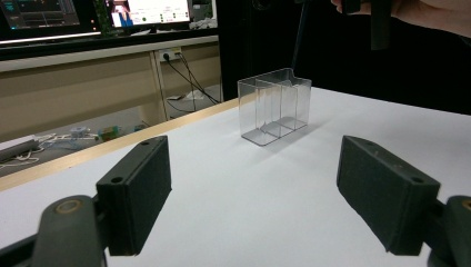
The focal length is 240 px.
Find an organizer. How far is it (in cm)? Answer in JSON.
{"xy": [273, 91], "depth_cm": 37.2}
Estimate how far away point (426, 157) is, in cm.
34.7
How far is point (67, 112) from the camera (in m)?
1.377
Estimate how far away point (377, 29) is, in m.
0.330
